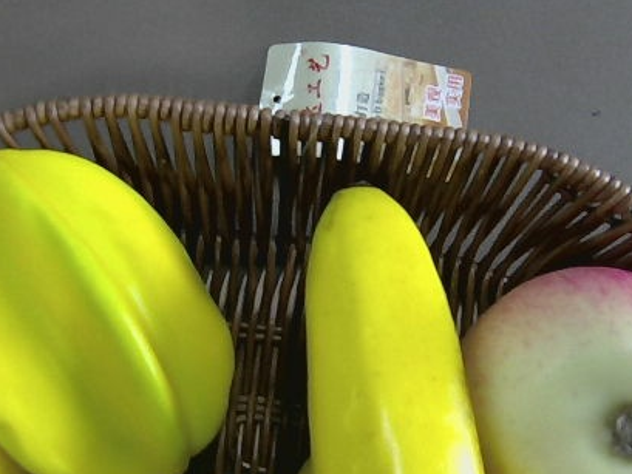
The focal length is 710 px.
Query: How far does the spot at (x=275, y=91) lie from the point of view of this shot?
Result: Its depth is about 25.2 cm.
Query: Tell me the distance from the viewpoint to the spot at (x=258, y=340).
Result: Depth: 24.0 cm.
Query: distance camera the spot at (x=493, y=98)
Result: Around 25.5 cm.
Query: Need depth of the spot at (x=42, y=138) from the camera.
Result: It's roughly 21.1 cm from the lens.
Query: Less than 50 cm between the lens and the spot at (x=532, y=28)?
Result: yes
